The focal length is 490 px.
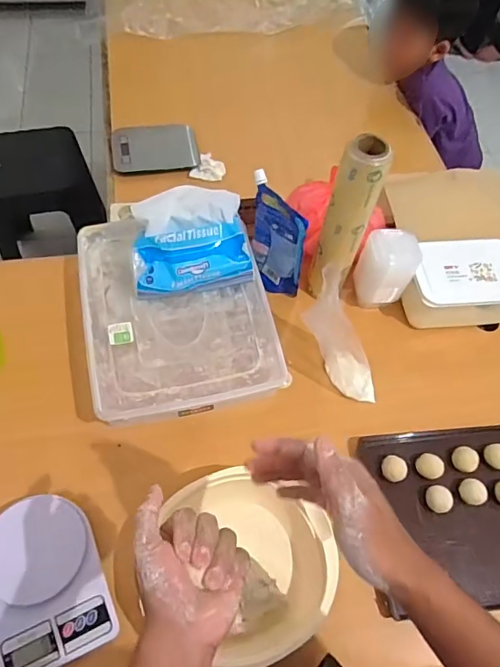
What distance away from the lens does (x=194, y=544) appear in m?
0.393

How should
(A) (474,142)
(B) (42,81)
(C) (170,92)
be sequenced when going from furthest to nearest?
(B) (42,81) > (A) (474,142) > (C) (170,92)

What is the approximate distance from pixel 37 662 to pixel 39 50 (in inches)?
94.86

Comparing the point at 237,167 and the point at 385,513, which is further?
the point at 237,167

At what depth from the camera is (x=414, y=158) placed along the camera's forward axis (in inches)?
46.46

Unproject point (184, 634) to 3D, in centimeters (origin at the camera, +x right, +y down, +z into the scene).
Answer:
(-4.7, 21.8, 35.7)

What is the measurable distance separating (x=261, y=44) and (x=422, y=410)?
106.2cm

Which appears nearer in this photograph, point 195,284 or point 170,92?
point 195,284

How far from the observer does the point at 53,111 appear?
2094 mm

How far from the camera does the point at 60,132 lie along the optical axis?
1.418 metres

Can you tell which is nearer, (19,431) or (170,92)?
(19,431)

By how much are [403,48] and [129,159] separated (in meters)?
0.711

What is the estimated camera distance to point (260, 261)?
2.845 feet

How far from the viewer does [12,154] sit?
53.78 inches

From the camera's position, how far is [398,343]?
0.813 m

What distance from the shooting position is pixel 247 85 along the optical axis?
4.062 ft

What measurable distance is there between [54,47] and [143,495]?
2224mm

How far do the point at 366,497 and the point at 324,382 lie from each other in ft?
1.486

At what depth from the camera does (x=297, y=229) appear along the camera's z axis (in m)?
0.742

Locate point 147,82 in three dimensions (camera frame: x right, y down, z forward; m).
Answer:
(-0.247, -0.608, 1.192)

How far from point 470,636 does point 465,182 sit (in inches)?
31.92

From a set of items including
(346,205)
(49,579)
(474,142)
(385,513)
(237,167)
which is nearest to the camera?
(385,513)

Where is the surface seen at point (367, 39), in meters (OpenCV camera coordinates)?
(0.319, -0.795, 1.331)
